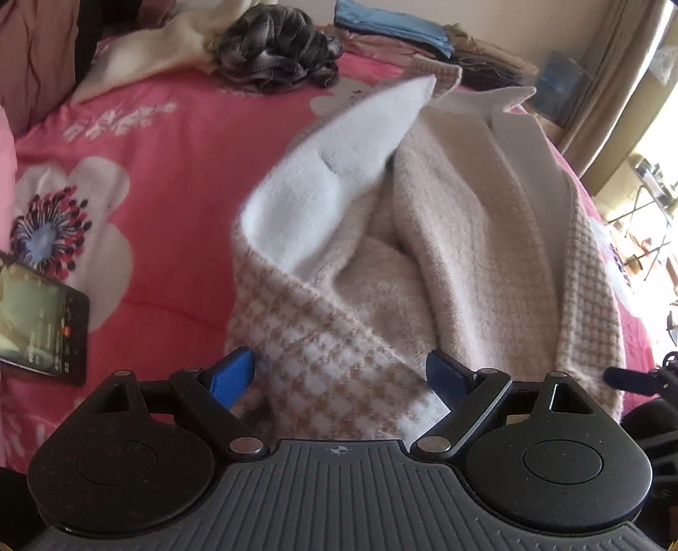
Question: Is the surface at [565, 382] out past 4 cm from the camera? (yes/no)
Answer: Yes.

Question: camera distance: the surface at [568, 121] less than the surface at [450, 142]? (yes/no)
Answer: No.

Question: From the camera's point of view, which is nearer: the surface at [190, 188] or the surface at [76, 296]?
Answer: The surface at [76, 296].

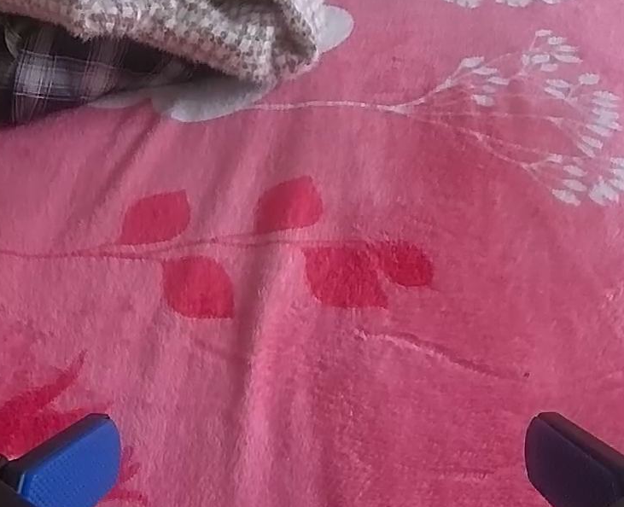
Question: Is the surface at [481, 305] out past 20 cm from the camera? (yes/no)
Answer: Yes.

Question: camera distance: the surface at [370, 260] less than the surface at [108, 119]? (yes/no)
Answer: Yes.

Question: From the camera's point of view, which is nearer: the surface at [238, 419] or the surface at [265, 274]?
Answer: The surface at [238, 419].

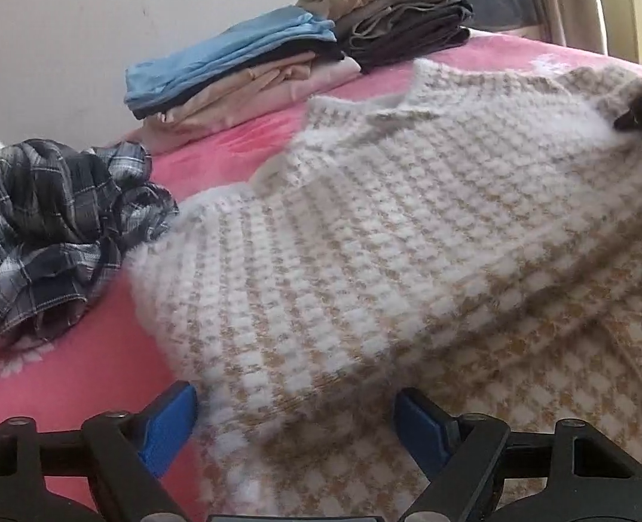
Question: Is the surface at [169, 304] out past 39 cm from the camera? (yes/no)
Answer: No.

Question: camera distance: the surface at [162, 13] less than the surface at [382, 92]? (yes/no)
Answer: No.

Question: From the camera's point of view, which is nearer: the surface at [557, 350] or the surface at [302, 217]?
Answer: The surface at [557, 350].

